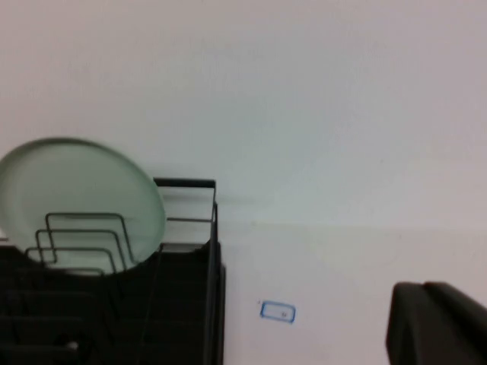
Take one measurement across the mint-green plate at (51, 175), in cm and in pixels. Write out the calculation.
Physical span ≈ 15.2 cm
Edge pixels: (82, 140), (82, 274)
Span in pixels = 274 − 140 = 134 px
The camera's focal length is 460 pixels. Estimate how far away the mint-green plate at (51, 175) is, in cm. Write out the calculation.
Depth = focal length × physical span ÷ span in pixels = 460 × 15.2 ÷ 134 = 52.2 cm
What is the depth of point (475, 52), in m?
0.512
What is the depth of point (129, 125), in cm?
57.4
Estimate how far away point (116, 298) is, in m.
0.489
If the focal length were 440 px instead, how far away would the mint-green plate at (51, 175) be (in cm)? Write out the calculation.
Depth = focal length × physical span ÷ span in pixels = 440 × 15.2 ÷ 134 = 49.9 cm
